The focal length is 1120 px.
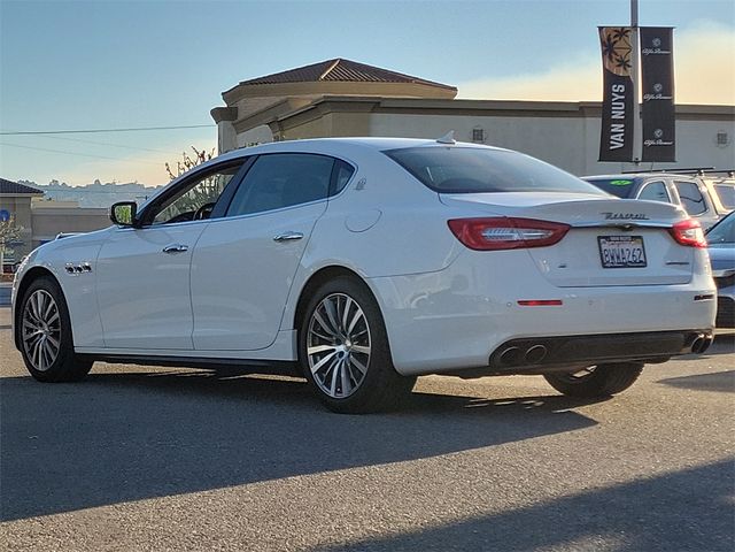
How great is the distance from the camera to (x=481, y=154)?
21.9ft

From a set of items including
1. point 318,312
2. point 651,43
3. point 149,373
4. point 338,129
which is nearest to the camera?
point 318,312

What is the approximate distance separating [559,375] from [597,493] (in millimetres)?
2566

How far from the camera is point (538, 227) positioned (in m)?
5.60

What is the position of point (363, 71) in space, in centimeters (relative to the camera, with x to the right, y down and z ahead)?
(-18, -915, 5028)

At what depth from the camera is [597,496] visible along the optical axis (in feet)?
14.2

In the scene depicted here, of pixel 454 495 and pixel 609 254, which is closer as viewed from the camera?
pixel 454 495

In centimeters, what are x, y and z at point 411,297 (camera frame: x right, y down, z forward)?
(23, 11, 578)

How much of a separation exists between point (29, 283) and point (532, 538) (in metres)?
5.63

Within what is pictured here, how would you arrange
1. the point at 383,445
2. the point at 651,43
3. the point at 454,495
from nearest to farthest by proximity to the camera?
the point at 454,495 < the point at 383,445 < the point at 651,43

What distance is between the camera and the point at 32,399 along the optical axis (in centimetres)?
707

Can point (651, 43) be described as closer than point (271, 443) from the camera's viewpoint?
No

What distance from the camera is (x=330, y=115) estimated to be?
34938 millimetres

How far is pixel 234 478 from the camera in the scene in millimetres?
4656

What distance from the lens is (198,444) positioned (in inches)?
212

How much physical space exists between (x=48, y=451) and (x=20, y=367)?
4.08m

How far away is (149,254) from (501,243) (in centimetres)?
280

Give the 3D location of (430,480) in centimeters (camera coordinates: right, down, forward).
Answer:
(26, 83, 459)

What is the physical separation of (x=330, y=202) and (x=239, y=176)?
0.97 meters

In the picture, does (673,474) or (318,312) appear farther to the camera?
(318,312)

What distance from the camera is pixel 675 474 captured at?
15.4 ft

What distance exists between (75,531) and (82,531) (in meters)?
0.02

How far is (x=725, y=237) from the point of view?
11602 mm
